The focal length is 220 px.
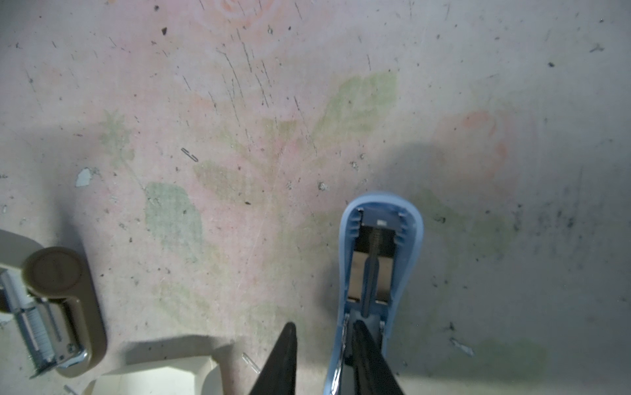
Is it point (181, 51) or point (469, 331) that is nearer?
point (469, 331)

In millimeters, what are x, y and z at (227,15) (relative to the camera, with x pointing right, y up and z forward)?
(-54, 103, 128)

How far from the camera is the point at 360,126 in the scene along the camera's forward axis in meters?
0.116

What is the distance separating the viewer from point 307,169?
0.119 metres

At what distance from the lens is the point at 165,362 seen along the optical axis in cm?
11.6

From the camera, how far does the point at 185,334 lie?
123 mm

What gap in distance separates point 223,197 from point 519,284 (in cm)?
15.4

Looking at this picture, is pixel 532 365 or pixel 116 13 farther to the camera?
pixel 116 13

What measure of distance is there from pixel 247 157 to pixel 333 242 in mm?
64

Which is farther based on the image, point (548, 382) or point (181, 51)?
point (181, 51)

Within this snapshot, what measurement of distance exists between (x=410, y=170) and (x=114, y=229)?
0.171 meters

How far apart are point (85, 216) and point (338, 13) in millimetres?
184

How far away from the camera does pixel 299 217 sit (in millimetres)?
118

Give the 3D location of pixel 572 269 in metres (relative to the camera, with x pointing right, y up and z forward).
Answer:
(0.115, -0.027, 0.102)

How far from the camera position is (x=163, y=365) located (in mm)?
112

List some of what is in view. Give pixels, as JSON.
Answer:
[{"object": "blue stapler", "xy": [379, 267]}]

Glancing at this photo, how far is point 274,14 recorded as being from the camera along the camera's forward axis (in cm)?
12.5

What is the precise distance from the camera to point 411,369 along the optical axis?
0.108 m
